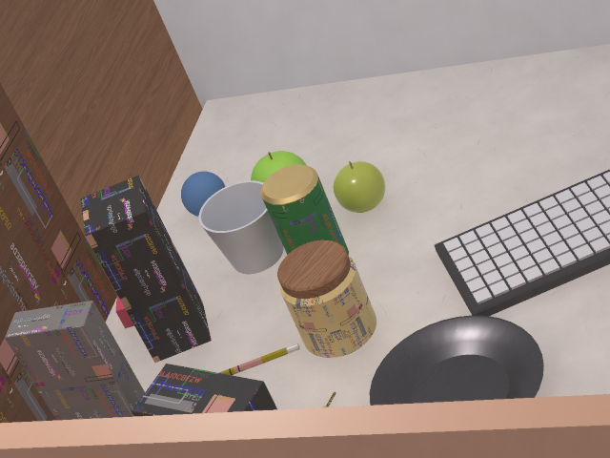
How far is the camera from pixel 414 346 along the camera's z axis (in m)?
1.444

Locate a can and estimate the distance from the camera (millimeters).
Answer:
[299,207], 1531 millimeters

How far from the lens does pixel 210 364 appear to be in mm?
1551

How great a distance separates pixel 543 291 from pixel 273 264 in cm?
33.8

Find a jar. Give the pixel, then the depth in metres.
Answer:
(326, 299), 1.438 metres

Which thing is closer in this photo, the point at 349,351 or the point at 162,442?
the point at 162,442

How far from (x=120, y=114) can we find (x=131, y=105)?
4.2 cm

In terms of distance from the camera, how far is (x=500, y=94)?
1.759 metres

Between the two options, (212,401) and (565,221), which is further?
(565,221)

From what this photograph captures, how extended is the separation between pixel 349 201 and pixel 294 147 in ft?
0.672

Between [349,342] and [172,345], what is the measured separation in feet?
0.708

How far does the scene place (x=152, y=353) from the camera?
1.573 m

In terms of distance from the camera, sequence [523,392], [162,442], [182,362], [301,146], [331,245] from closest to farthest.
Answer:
1. [162,442]
2. [523,392]
3. [331,245]
4. [182,362]
5. [301,146]

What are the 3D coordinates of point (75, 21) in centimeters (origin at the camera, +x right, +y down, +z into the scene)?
(-68.2, -61.7, 422.4)

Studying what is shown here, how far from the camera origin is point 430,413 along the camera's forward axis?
0.726m

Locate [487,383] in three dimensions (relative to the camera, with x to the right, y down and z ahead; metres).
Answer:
(0.179, 0.151, 1.390)

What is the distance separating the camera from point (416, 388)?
141.5cm

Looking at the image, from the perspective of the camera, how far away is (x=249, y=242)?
5.273ft

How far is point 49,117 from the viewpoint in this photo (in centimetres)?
383.1
